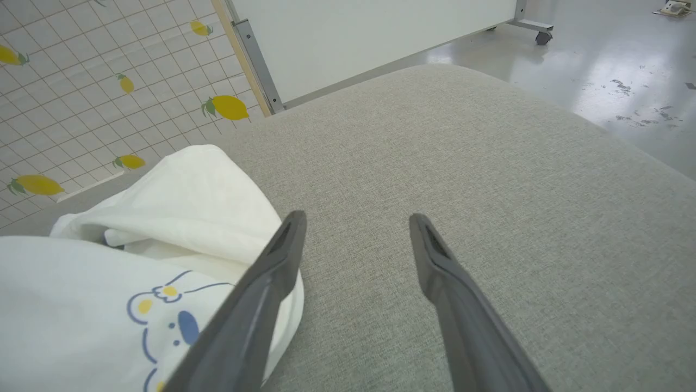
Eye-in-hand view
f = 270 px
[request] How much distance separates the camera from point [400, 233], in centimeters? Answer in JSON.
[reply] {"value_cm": 20.2}
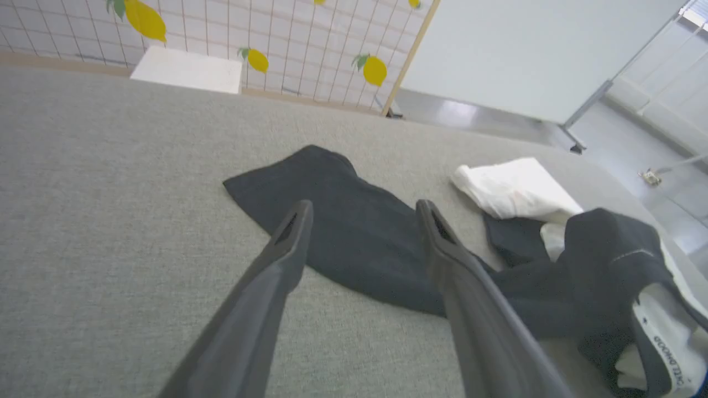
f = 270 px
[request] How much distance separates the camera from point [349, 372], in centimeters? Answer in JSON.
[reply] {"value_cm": 15.4}
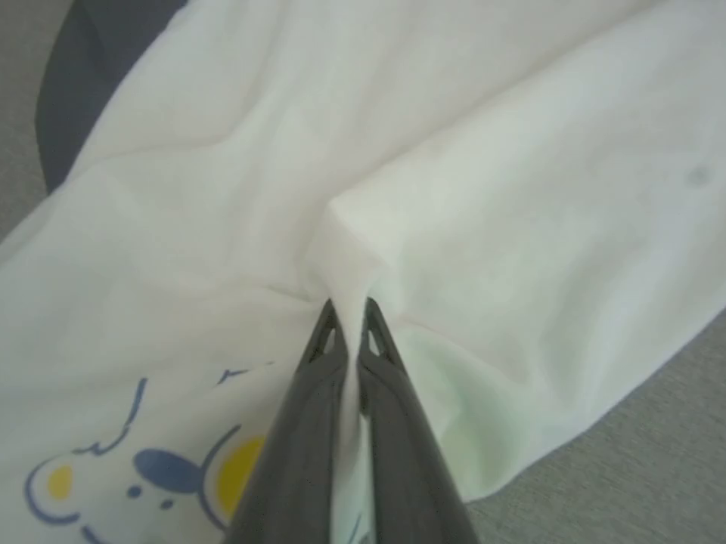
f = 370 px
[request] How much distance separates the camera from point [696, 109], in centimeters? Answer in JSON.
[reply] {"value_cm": 14.4}
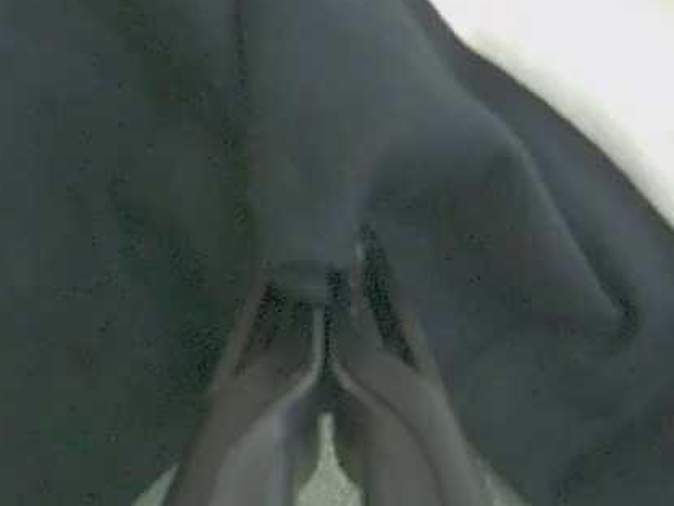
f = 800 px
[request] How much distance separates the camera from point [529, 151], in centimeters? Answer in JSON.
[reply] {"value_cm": 16.6}
